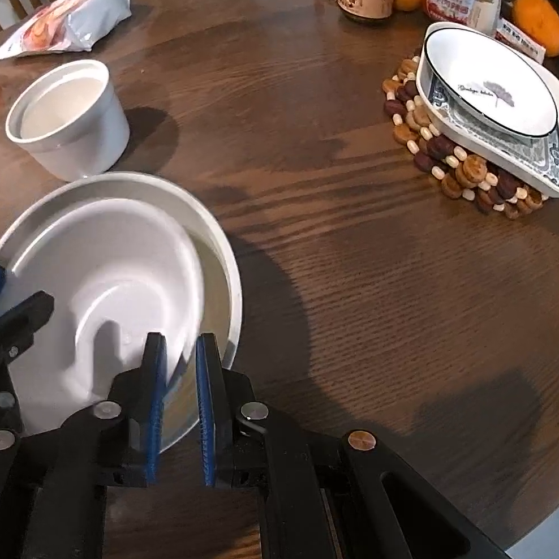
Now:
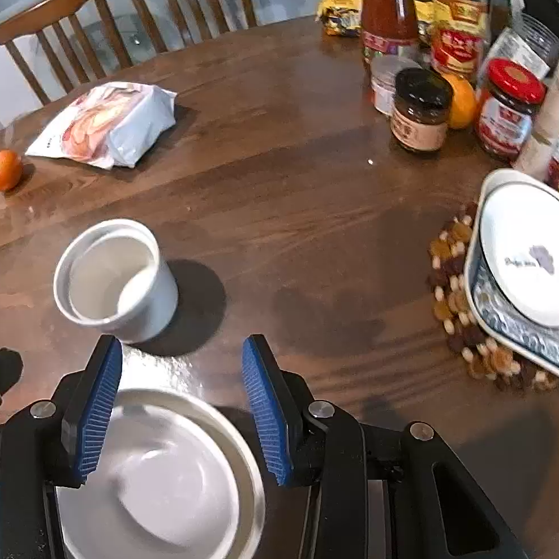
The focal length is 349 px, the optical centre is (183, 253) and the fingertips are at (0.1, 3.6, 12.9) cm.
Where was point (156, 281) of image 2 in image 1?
[107, 105]
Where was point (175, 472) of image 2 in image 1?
[135, 304]
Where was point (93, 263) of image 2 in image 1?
[46, 105]
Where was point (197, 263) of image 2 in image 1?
[150, 108]
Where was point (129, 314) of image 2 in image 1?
[77, 124]
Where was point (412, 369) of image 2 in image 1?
[380, 183]
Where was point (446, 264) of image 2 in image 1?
[400, 91]
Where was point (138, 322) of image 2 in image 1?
[89, 142]
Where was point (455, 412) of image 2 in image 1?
[435, 229]
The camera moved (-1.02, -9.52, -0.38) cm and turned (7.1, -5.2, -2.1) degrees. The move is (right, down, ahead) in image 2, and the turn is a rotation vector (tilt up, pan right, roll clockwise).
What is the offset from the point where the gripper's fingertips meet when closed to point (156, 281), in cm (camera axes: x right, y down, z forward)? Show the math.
Match in image 1: (107, 105)
Lens distortion: too large to triangulate
Depth by eye ≈ 22.5 cm
Right of the camera = (x - centre x) * depth / focal length = (156 - 183) * 22.5 / 349 = -1.7 cm
Down from the camera = (y - centre y) * depth / focal length = (281 - 253) * 22.5 / 349 = 1.8 cm
From the fingertips = (right, down, depth) - fingertips = (-1.7, 1.8, 22.5) - (0.1, 3.6, 12.9) = (-1.8, -1.8, 9.6) cm
Between the fingers? no
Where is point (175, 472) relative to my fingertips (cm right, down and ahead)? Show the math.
Match in image 1: (135, 304)
Lens distortion: too large to triangulate
Depth by eye ≈ 19.9 cm
Right of the camera ≈ -0.5 cm
Down from the camera ≈ 14.5 cm
From the fingertips = (right, down, depth) - fingertips = (-0.5, 14.5, 19.9) - (0.1, 3.6, 12.9) = (-0.6, 10.9, 7.0) cm
Between the fingers? no
